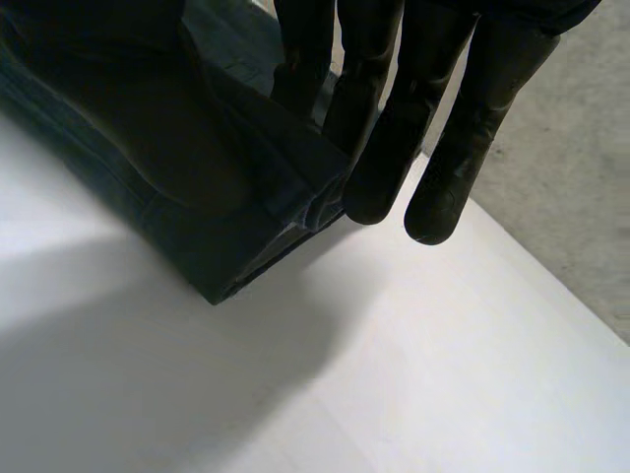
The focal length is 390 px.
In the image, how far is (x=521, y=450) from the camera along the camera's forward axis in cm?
20.4

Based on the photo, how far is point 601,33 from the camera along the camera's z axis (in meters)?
0.500

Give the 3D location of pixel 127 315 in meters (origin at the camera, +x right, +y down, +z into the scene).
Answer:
(-0.059, 0.026, 0.124)

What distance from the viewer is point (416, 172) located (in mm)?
506

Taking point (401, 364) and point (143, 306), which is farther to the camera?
point (401, 364)

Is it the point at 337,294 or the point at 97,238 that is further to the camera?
the point at 337,294

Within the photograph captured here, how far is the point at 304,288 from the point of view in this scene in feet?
0.622

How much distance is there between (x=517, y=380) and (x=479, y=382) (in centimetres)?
5.1

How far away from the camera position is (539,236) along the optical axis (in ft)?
1.900

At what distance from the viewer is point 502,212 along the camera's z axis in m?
0.599

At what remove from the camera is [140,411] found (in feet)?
0.347

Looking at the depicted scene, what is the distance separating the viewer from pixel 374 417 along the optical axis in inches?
6.17

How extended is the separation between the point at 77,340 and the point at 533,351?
1.065 feet

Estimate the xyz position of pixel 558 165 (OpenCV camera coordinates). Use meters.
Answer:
(0.354, -0.098, 0.550)

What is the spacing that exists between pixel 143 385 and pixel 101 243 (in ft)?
0.180

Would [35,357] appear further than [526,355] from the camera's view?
No

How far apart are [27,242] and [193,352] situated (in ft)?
0.207

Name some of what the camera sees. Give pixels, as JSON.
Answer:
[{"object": "cloth", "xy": [221, 251]}]
